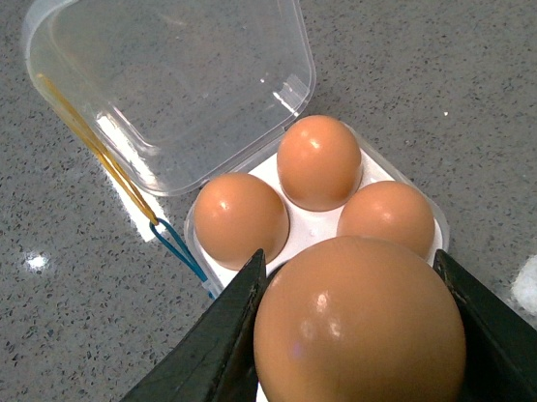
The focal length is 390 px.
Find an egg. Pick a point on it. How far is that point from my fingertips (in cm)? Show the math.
Where the fingertips would meet: pixel (339, 261), depth ~ 10.0 cm
Egg: pixel (359, 322), depth ~ 6.5 cm
Ahead = object depth - fingertip depth = 6.5 - 10.0 = -3.5 cm
Right of the fingertips ~ 0.1 cm
Down from the fingertips ~ 0.2 cm
Straight-line distance = sqrt(ahead**2 + right**2 + down**2) = sqrt((-3.5)**2 + 0.1**2 + 0.2**2) = 3.5 cm
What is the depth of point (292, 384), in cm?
6.5
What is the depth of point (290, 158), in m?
0.174
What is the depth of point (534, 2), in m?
0.278
